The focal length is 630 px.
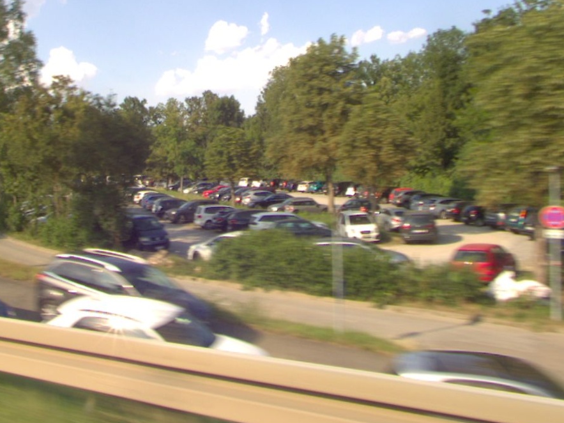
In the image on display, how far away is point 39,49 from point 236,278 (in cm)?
1254

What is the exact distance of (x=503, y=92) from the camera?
20134mm

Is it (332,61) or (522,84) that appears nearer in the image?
(522,84)

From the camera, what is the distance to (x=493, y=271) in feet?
76.6

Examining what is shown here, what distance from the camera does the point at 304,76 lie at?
4296 cm

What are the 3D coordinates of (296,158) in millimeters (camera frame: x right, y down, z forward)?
(855, -3530, 43311)

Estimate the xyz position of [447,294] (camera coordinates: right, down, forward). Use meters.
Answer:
(4.91, 2.39, 20.27)

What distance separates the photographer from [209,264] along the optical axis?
25008 mm

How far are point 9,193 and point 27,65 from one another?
18.6m

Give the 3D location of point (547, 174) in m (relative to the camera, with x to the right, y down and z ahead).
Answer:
(8.00, -1.15, 20.75)

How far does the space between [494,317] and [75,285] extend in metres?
12.0

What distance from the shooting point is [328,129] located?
43649 mm

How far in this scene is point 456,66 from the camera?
62.2 m

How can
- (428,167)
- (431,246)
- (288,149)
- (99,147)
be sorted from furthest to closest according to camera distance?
1. (428,167)
2. (288,149)
3. (431,246)
4. (99,147)

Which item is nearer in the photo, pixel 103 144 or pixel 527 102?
pixel 527 102

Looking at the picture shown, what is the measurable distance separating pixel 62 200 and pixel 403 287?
2237cm

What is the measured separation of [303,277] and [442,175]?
40.9 m

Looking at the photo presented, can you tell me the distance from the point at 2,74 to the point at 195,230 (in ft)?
70.8

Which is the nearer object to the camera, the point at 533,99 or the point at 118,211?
the point at 533,99

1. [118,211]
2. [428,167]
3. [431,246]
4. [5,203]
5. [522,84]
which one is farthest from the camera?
[428,167]

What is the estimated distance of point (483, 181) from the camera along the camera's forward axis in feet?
74.8

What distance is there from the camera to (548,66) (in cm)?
1917

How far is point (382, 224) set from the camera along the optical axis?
41801 millimetres
